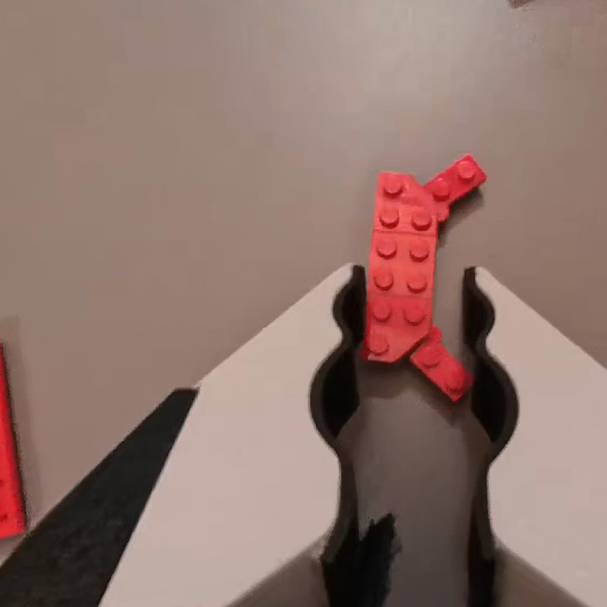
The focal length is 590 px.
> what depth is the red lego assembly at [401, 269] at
It's about 14.6 cm away.
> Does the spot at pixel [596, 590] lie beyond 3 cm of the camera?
yes
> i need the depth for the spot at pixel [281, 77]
The depth is 17.3 cm.
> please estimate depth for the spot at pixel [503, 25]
The spot at pixel [503, 25] sits about 16.5 cm away.
